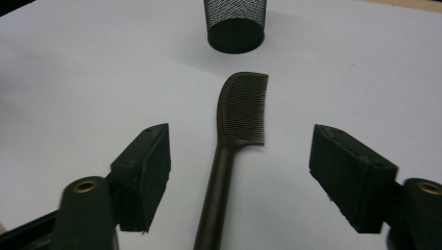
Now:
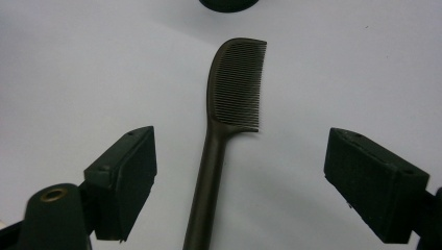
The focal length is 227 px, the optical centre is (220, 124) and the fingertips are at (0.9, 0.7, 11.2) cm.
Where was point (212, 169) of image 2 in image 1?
[222, 175]
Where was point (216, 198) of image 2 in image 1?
[226, 203]
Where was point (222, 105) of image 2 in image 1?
[231, 123]
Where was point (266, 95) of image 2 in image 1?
[270, 116]
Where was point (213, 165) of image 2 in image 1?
[223, 171]
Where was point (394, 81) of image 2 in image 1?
[381, 104]
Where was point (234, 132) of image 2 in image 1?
[242, 145]
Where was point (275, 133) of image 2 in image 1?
[280, 148]
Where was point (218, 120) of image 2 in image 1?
[227, 134]
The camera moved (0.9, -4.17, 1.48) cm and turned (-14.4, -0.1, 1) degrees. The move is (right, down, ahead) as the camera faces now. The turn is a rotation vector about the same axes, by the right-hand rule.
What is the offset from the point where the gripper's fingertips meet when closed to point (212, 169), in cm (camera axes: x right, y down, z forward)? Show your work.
Match in image 1: (222, 175)
Lens distortion: small
With the camera's turn undone = (222, 175) rotated by (14.4, 0.1, -1) degrees = (223, 117)
Shift in y = 117 − 169 = -52 px
Pixels from centre = 117 − 124 = -7 px
Depth = (focal length × move down − pixels from centre × move ahead) / shift = (227 × (-4.17) − (-7) × 1.48) / (-52) = (-946.59 − (-10.36)) / (-52) = -936.23 / (-52) = 18.0 cm
Right of the camera = (x − centre x) × depth / focal length = (212 − 220) × 18.0 / 227 = -0.6 cm
Down from the camera = (y − centre y) × depth / focal length = (169 − 124) × 18.0 / 227 = 3.6 cm
From the fingertips = (right, down, depth) − fingertips = (-0.6, 3.6, 18.0) − (0.9, 0.7, 11.2) = (-1.5, 2.9, 6.8) cm
Is that point where the fingertips would close? no
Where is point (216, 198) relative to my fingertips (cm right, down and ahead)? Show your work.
Match in image 1: (226, 203)
Lens distortion: small
With the camera's turn undone = (226, 203) rotated by (14.4, 0.1, -1) degrees = (227, 143)
Shift in y = 143 − 198 = -55 px
Pixels from centre = 143 − 124 = 19 px
Depth = (focal length × move down − pixels from centre × move ahead) / shift = (227 × (-4.17) − 19 × 1.48) / (-55) = (-946.59 − 28.12) / (-55) = -974.71 / (-55) = 17.7 cm
Right of the camera = (x − centre x) × depth / focal length = (216 − 220) × 17.7 / 227 = -0.3 cm
Down from the camera = (y − centre y) × depth / focal length = (198 − 124) × 17.7 / 227 = 5.8 cm
From the fingertips = (right, down, depth) − fingertips = (-0.3, 5.8, 17.7) − (0.9, 0.7, 11.2) = (-1.2, 5.1, 6.5) cm
Is that point where the fingertips would close? no
